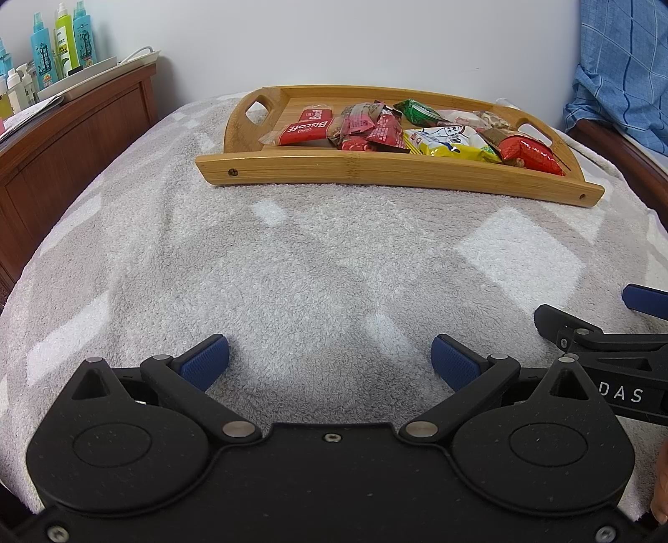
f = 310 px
> Report the point-to-point distance between pixel (143,294) and pixel (304,29). Answer in centimeters.
58.6 cm
> I'd like to know which is nearer the camera: pixel (526,389) or pixel (345,97).
Pixel (526,389)
> From the camera's viewpoint, is pixel (572,190) closer in than pixel (143,294)?
No
